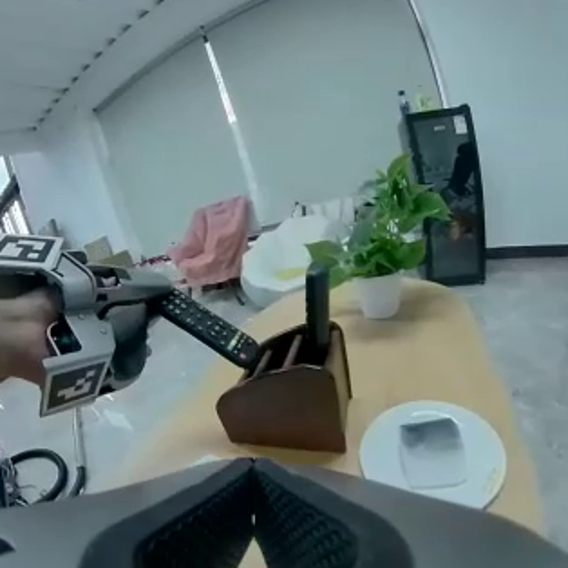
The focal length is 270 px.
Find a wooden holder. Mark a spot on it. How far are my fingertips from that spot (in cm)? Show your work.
Where the fingertips would meet: at (234, 452), depth ≈ 10.7 cm
Wooden holder: at (286, 406), depth ≈ 28.5 cm
Ahead = object depth − fingertip depth = 28.5 − 10.7 = 17.8 cm
Right of the fingertips ≈ 4.5 cm
Down from the fingertips ≈ 3.5 cm
Total distance = √(ahead² + right² + down²) = √(17.8² + 4.5² + 3.5²) = 18.7 cm
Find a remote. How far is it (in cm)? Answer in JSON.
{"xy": [185, 312], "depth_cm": 30.7}
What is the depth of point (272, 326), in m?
0.649
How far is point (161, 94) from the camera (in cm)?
229.0
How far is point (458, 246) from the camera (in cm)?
139.4
